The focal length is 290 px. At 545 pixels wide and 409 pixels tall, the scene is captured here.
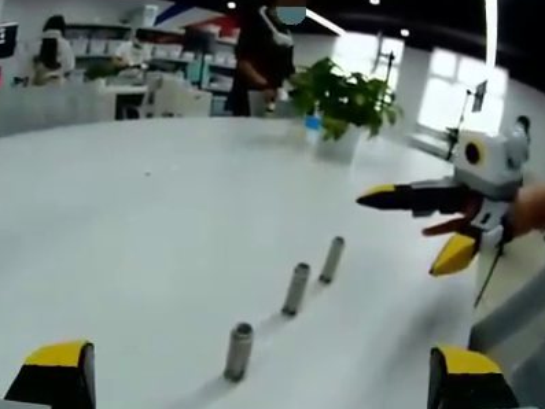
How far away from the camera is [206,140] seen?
88.6cm

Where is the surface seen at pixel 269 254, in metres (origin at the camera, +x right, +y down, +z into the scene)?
(-0.004, 0.063, 0.366)

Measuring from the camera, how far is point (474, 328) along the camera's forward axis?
28.9 centimetres

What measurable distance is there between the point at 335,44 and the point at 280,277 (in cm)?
593.0

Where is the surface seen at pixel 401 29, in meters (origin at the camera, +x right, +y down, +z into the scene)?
(2.325, -3.179, 4.198)

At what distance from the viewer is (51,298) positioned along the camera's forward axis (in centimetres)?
21.1

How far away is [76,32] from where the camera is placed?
3314mm

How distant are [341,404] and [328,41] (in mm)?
6131

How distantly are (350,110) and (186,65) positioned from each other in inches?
163.22

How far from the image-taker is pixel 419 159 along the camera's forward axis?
1.44 m

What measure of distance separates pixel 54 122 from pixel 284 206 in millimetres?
949

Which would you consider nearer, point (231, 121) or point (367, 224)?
point (367, 224)

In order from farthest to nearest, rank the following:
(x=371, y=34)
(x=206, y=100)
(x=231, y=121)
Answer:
1. (x=371, y=34)
2. (x=206, y=100)
3. (x=231, y=121)

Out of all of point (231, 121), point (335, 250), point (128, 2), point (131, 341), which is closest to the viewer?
point (131, 341)

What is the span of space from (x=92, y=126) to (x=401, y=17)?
5082 mm

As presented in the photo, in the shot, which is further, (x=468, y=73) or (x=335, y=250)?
(x=468, y=73)

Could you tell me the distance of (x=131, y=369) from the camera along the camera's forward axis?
176 millimetres

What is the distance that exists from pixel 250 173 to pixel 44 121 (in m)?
0.85

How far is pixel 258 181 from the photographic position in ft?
2.00

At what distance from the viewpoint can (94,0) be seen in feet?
10.82

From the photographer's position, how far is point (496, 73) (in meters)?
3.45

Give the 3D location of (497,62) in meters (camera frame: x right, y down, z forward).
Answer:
(3.822, -2.459, 3.398)

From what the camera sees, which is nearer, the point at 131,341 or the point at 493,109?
the point at 131,341
